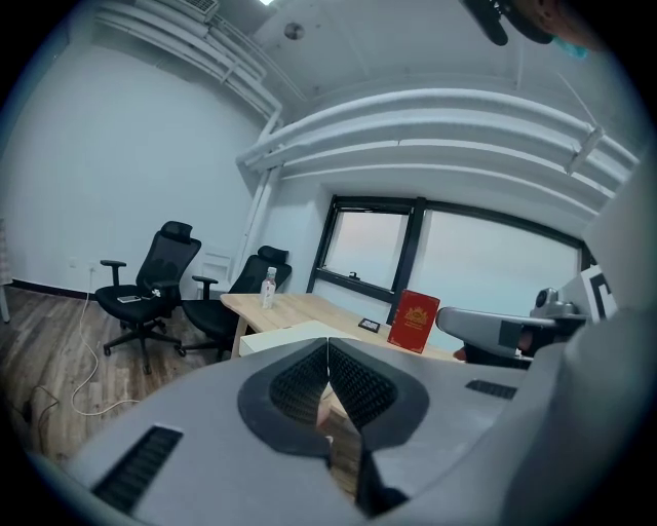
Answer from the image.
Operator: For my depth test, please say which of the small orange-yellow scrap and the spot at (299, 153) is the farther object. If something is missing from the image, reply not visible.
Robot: not visible
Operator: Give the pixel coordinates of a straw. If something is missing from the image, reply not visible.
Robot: not visible
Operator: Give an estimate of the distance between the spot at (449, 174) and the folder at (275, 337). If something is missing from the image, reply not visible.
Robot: 144 cm
